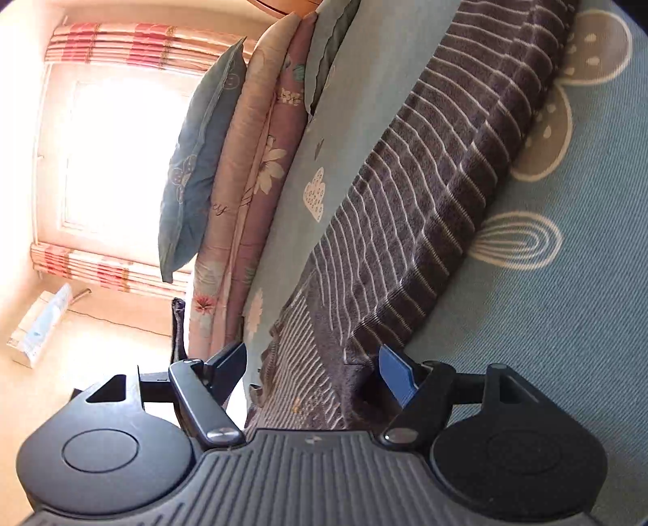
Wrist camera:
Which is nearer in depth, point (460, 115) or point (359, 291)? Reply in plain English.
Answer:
Of point (359, 291) and point (460, 115), the one nearer the lens is point (460, 115).
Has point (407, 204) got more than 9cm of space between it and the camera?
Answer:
Yes.
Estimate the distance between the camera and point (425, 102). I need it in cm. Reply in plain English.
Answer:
The image puts point (425, 102) at a depth of 20.8cm.
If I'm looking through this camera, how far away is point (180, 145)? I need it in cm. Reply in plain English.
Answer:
The camera sees point (180, 145) at a depth of 73.7cm.
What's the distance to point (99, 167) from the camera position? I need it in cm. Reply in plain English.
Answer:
The camera sees point (99, 167) at a depth of 205.6cm.
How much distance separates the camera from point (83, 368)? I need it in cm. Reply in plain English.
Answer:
In this image, the depth of point (83, 368) is roughly 189.4cm.
